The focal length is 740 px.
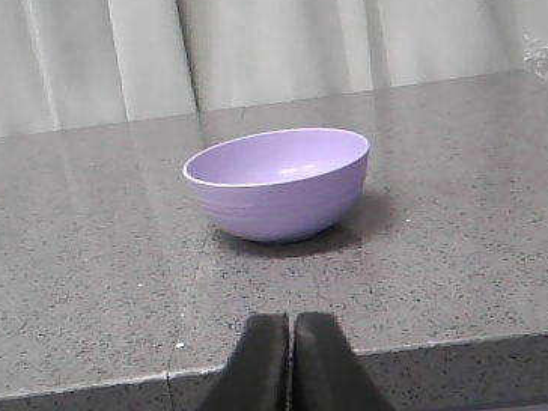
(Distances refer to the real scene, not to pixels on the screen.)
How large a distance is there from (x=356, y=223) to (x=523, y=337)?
18.7 cm

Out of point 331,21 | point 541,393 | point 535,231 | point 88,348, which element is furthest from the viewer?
point 331,21

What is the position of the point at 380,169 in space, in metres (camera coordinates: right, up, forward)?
(0.093, 0.032, 0.653)

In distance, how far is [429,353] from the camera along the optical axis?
1.248 feet

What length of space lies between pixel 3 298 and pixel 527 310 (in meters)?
0.33

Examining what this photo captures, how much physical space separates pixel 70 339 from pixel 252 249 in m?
0.14

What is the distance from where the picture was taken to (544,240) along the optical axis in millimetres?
472

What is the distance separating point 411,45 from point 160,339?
66.7cm

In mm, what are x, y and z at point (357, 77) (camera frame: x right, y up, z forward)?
(110, 169, 983)

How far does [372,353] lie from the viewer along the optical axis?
38.1cm

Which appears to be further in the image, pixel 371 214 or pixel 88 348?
pixel 371 214

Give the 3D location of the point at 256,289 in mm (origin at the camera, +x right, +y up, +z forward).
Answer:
(-11, -52, 463)

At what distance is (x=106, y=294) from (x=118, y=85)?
55.8 centimetres

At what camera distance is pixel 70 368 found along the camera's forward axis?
1.344 feet

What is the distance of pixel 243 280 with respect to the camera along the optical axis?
18.82 inches

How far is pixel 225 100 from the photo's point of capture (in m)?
1.00

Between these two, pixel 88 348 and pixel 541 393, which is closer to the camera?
pixel 541 393

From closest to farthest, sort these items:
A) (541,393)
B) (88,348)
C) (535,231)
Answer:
(541,393)
(88,348)
(535,231)

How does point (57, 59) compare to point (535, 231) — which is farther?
point (57, 59)

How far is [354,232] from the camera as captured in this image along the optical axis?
52.6 centimetres

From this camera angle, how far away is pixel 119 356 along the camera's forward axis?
414 mm

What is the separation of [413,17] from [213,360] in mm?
688

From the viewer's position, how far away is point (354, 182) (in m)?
0.50
